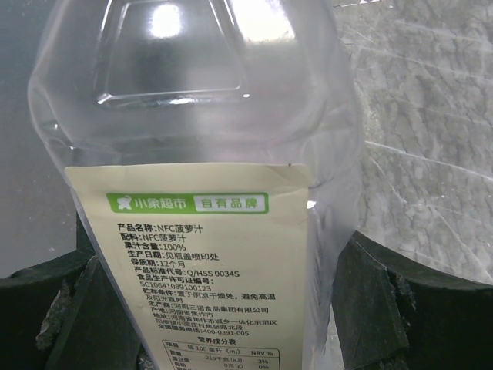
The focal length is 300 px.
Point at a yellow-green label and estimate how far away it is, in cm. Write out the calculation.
Position in the image: (239, 203)
Edge pixels: (109, 204), (268, 203)
Size in pixels = √((268 − 109)² + (204 − 203)²) = 159 px
Real size ≈ 3.4 cm
Depth = focal length × real size ÷ size in pixels = 300 × 3.4 ÷ 159 = 6.4 cm
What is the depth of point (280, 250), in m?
0.067
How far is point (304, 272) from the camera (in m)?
0.071
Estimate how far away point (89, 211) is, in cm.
6.7
